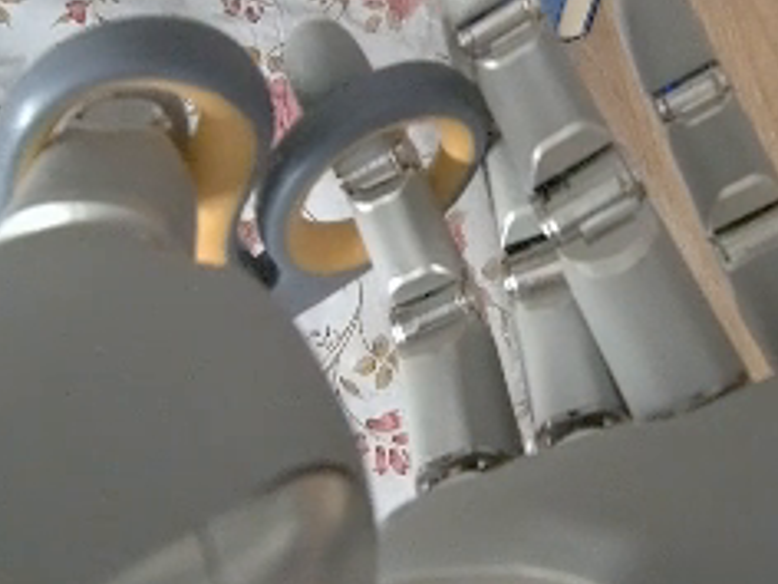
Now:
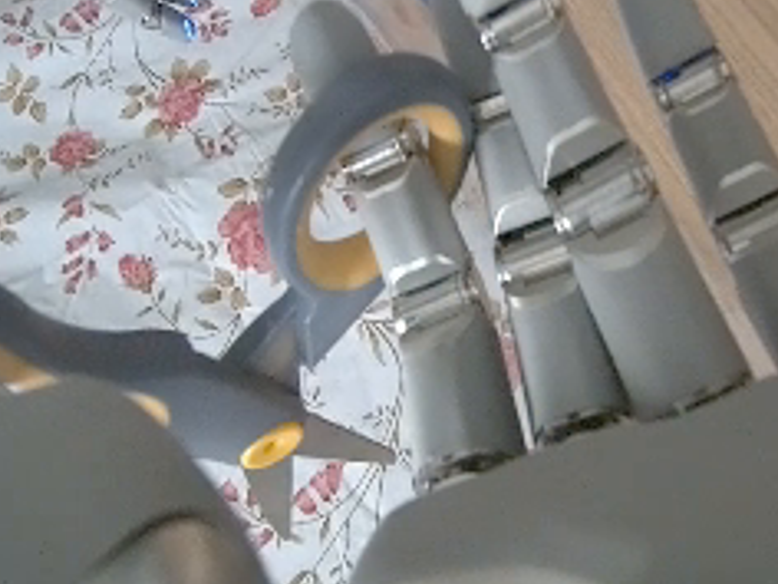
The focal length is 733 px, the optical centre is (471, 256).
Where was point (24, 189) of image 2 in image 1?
out of view
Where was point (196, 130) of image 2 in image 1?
out of view
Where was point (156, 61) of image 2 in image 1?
out of view
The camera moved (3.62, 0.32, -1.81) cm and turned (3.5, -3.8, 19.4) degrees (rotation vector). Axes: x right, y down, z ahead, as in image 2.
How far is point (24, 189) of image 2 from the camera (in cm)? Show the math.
Match in image 1: out of view, so can't triangulate
Depth ≈ 80.5 cm
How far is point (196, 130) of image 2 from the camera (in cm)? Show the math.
Match in image 1: out of view, so can't triangulate
Depth ≈ 83.6 cm
